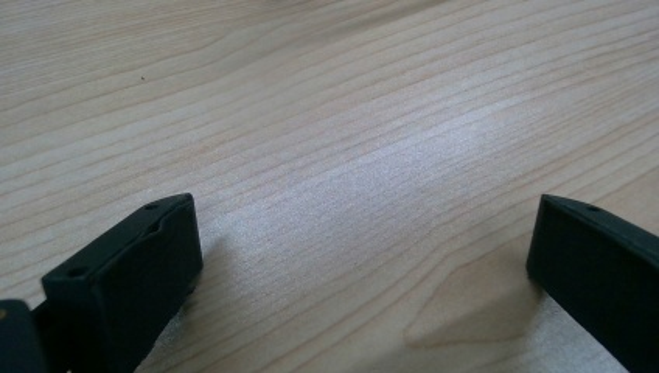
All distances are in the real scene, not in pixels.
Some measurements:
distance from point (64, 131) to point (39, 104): 1.7 cm.
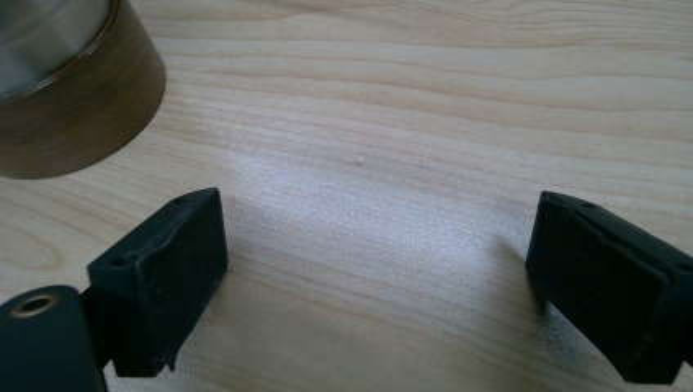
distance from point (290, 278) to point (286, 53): 8.7 cm.
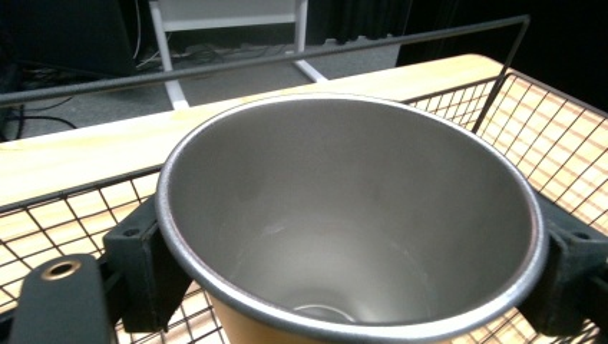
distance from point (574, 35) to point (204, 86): 144.2 cm.
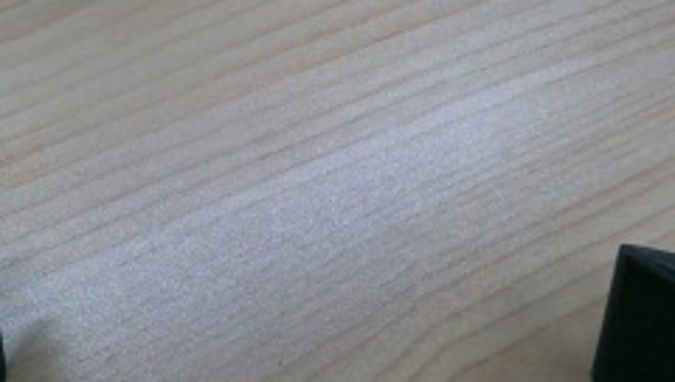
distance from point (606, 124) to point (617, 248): 2.7 cm.
